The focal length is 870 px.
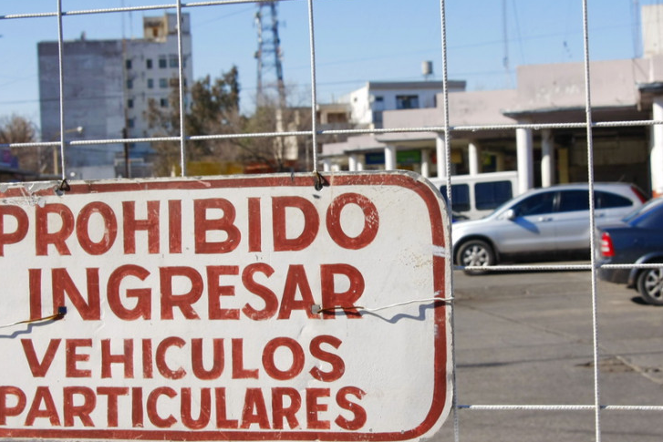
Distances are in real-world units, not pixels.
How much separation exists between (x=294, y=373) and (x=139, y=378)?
1.28ft

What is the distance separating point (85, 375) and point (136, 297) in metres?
0.24

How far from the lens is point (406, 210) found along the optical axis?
2040 mm

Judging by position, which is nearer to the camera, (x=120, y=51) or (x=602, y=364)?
(x=602, y=364)

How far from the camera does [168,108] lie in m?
45.2

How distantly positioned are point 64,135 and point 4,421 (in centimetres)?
74

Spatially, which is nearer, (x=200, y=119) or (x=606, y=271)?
(x=606, y=271)

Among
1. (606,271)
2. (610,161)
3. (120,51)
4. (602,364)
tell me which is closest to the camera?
(602,364)

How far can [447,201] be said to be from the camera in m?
2.00

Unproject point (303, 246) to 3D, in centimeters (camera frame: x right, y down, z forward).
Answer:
(-7, 6, 209)

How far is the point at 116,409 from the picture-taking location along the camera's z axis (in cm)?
218

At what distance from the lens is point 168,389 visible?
7.08 ft

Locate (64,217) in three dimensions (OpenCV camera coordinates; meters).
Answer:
(-0.67, -0.01, 2.22)

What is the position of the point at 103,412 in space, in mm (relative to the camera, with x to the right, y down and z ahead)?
(-565, 476, 2192)

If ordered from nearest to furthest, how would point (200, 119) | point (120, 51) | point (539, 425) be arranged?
point (539, 425), point (200, 119), point (120, 51)

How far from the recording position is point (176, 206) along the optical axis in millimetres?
2154

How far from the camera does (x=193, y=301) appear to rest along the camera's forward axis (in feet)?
7.03

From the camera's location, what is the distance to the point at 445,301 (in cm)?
203

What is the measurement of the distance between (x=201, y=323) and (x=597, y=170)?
28.4 metres

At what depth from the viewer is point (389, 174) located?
204cm

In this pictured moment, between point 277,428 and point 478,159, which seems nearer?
point 277,428

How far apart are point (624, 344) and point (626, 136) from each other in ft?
65.6

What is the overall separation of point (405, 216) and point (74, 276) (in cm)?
85
